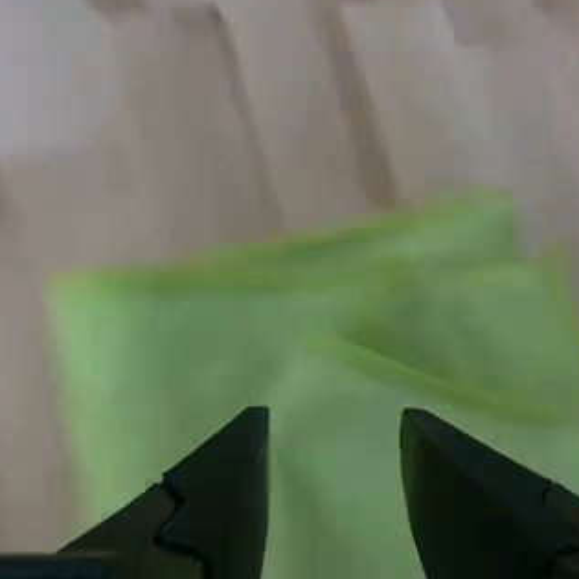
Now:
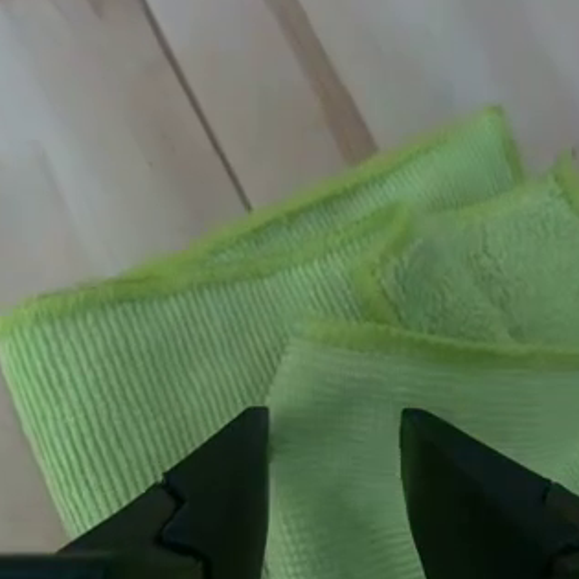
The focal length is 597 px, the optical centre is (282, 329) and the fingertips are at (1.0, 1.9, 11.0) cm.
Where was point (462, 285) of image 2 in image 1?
[444, 332]
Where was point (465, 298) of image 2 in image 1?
[445, 343]
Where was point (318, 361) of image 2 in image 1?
[319, 373]
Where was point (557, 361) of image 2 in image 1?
[508, 407]
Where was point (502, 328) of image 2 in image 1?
[470, 372]
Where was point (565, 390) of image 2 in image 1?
[509, 433]
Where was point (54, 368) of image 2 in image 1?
[99, 337]
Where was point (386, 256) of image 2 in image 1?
[387, 296]
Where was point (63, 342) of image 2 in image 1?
[110, 316]
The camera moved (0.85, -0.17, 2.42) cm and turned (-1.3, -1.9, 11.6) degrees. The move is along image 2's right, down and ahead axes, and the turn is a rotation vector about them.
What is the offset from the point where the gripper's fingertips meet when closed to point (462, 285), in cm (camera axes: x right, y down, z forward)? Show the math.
Match in image 1: (444, 332)
Lens distortion: small
Corrected for the turn = (444, 332) rotated by (1.3, 1.9, -11.6) degrees = (461, 284)
Parallax in x = 461 - 462 = -1 px, too small to triangulate
Depth ~ 14.7 cm
Right of the camera = (x - centre x) * depth / focal length = (462 - 282) * 14.7 / 597 = 4.4 cm
Down from the camera = (y - centre y) * depth / focal length = (285 - 329) * 14.7 / 597 = -1.1 cm
From the fingertips = (right, down, depth) - fingertips = (4.4, -1.1, 14.7) - (1.0, 1.9, 11.0) = (3.4, -3.0, 3.7) cm
Would the fingertips close on that exact spot? no
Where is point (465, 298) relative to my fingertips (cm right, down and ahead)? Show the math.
Match in image 1: (445, 343)
Lens distortion: small
Corrected for the turn = (445, 343) rotated by (1.3, 1.9, -11.6) degrees = (465, 294)
Parallax in y = 294 - 298 = -4 px, too small to triangulate
Depth ~ 14.5 cm
Right of the camera = (x - centre x) * depth / focal length = (465 - 282) * 14.5 / 597 = 4.4 cm
Down from the camera = (y - centre y) * depth / focal length = (298 - 329) * 14.5 / 597 = -0.8 cm
From the fingertips = (right, down, depth) - fingertips = (4.4, -0.8, 14.5) - (1.0, 1.9, 11.0) = (3.4, -2.7, 3.5) cm
Would the fingertips close on that exact spot? no
